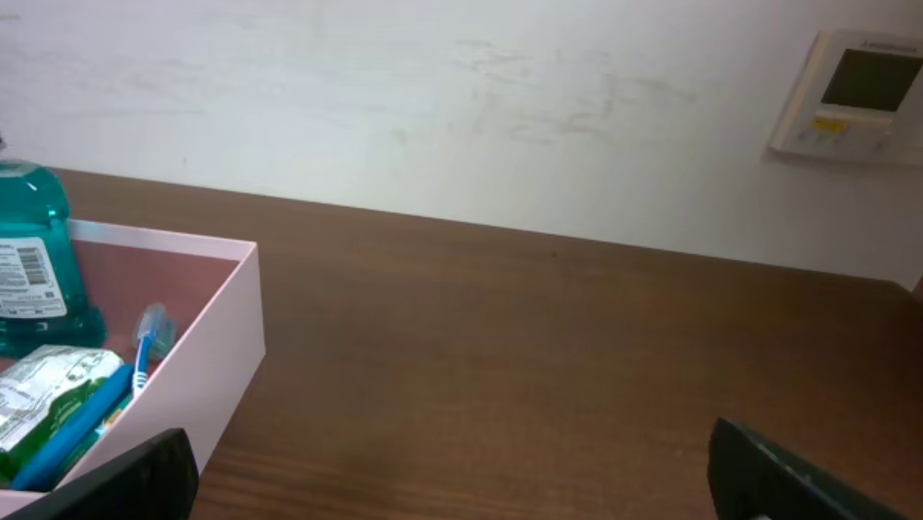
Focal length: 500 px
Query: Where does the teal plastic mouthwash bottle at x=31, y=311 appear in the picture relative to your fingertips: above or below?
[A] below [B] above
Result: B
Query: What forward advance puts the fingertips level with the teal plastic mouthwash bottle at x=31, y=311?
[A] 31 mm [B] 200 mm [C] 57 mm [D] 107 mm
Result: B
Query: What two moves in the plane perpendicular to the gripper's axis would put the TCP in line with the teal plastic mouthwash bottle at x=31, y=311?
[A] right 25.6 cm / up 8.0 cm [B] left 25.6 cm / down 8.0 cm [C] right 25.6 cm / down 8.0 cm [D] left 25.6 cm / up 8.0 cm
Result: B
